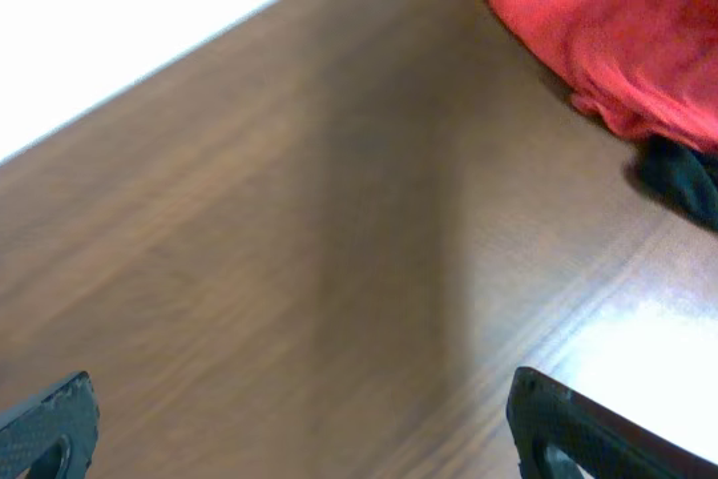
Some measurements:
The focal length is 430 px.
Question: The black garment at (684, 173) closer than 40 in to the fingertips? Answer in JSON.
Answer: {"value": true}

